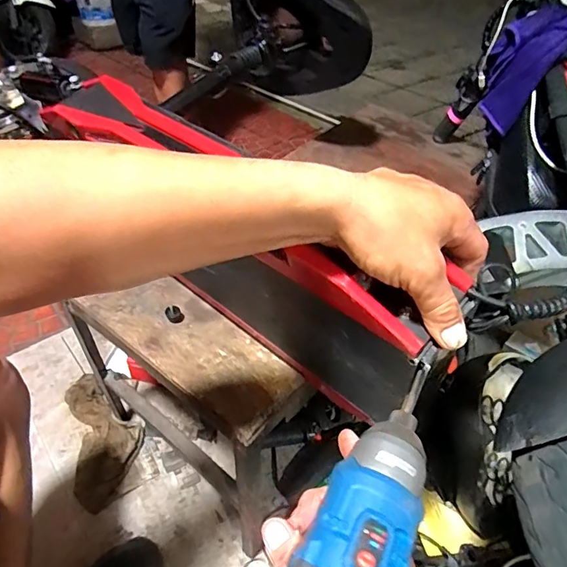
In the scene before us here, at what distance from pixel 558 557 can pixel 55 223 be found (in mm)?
326

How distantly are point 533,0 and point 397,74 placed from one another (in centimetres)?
160.9

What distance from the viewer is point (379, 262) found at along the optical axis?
288 mm

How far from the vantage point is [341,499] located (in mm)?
248

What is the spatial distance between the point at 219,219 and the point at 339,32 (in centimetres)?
65.3

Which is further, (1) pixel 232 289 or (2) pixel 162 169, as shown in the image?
(1) pixel 232 289

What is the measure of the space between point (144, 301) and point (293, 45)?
51.0 centimetres

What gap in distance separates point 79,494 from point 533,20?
995mm

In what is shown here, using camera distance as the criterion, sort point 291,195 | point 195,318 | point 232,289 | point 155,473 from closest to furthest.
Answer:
point 291,195
point 232,289
point 195,318
point 155,473

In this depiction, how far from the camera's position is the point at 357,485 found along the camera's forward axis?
0.25 metres

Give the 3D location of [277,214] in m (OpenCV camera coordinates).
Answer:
(-0.004, -0.040, 0.266)

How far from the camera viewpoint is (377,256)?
0.937ft

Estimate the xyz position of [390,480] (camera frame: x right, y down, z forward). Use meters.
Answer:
(0.060, 0.112, 0.254)

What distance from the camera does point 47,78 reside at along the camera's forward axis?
1.961ft

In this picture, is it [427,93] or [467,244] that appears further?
[427,93]

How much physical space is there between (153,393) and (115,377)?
0.16 meters

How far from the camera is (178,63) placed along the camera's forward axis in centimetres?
139.6

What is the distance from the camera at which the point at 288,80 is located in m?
0.85

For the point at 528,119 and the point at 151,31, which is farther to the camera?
the point at 151,31

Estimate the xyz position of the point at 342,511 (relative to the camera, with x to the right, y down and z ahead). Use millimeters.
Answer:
(32, 124, 242)

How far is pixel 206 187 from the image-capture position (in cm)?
24.5

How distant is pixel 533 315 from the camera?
0.34 meters

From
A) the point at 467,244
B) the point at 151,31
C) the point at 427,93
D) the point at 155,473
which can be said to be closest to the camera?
the point at 467,244
